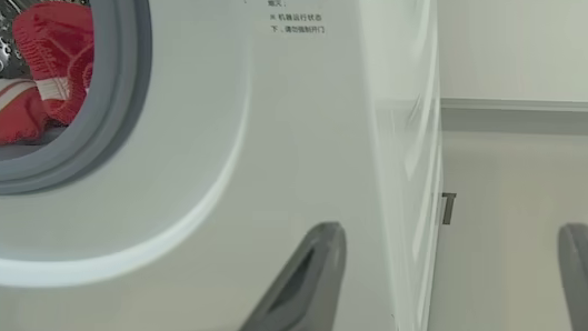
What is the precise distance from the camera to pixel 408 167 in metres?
0.42

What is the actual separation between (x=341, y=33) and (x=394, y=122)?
0.08 m

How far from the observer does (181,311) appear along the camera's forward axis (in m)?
0.43

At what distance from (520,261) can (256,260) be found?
0.42m

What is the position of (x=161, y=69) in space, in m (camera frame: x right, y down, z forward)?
(-0.072, -0.054, 0.336)

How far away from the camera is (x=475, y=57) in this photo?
0.85m

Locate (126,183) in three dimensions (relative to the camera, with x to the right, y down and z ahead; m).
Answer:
(-0.107, 0.013, 0.395)

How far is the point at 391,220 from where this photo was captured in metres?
0.35

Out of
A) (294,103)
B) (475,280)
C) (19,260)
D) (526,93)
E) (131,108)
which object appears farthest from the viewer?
(526,93)

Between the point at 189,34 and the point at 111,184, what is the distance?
5.19 inches

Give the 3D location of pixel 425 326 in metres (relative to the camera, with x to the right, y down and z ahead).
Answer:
(0.137, 0.172, 0.564)

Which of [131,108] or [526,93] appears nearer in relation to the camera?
[131,108]

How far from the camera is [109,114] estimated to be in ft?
1.18

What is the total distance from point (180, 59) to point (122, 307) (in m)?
0.21

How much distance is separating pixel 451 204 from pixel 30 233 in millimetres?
528

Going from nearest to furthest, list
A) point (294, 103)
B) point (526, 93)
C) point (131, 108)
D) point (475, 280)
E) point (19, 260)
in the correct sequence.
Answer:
1. point (294, 103)
2. point (131, 108)
3. point (19, 260)
4. point (475, 280)
5. point (526, 93)

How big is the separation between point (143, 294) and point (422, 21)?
0.33m

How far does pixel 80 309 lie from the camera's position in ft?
1.49

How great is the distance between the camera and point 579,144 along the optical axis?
2.798 ft

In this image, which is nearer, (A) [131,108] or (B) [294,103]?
(B) [294,103]

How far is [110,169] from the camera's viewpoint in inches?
15.44

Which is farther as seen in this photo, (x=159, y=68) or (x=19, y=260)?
(x=19, y=260)

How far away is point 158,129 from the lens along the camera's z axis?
361mm
